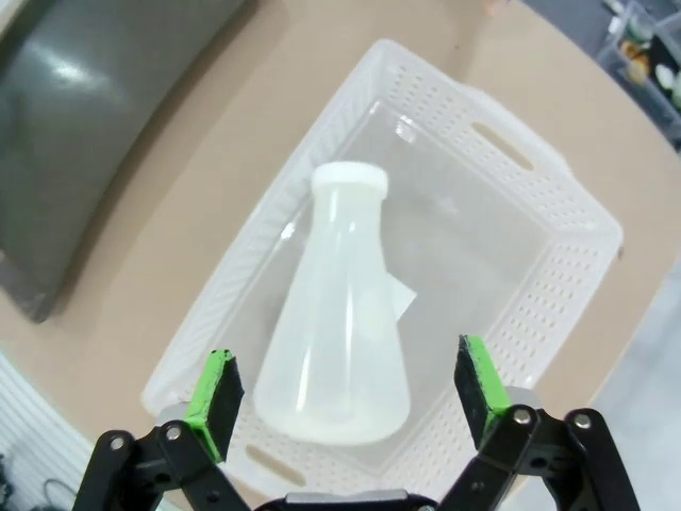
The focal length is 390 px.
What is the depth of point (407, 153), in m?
0.287
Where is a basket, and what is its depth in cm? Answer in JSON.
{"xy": [502, 245], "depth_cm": 29.2}
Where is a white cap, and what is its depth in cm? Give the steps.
Position in the image: (336, 172)
Endpoints: (312, 175), (387, 180)
Size in pixels = √((387 − 312)² + (180 − 175)²) = 75 px
Physical size ≈ 4.9 cm
Distance = focal length × physical size / size in pixels = 390 × 4.9 / 75 = 25.5 cm
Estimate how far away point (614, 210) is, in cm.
29.0
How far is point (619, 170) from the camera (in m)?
0.287
